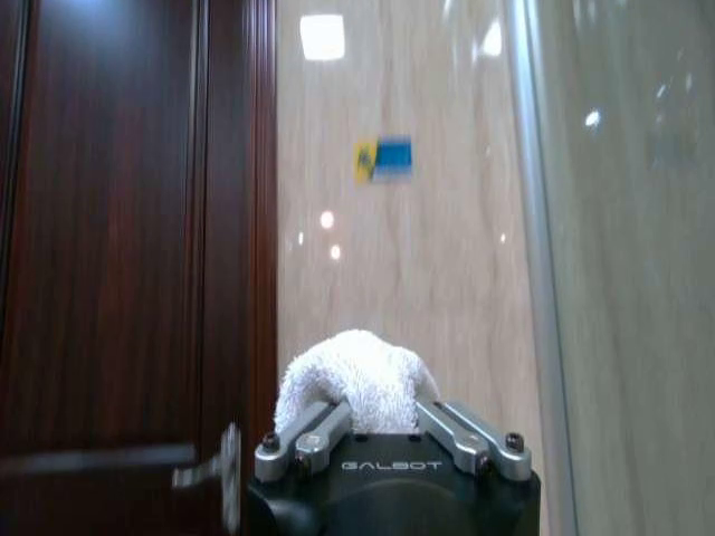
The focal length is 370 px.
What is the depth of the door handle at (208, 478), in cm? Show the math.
True size ≈ 13.7 cm
Edge pixels: (172, 478), (239, 479)
Apparent size = √((239 − 172)² + (479 − 478)²) = 67 px
Depth = focal length × true size / apparent size = 370 × 13.7 / 67 = 75.7 cm
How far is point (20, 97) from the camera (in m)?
0.838
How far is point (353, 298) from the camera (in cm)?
69.6
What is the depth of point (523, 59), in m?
0.749
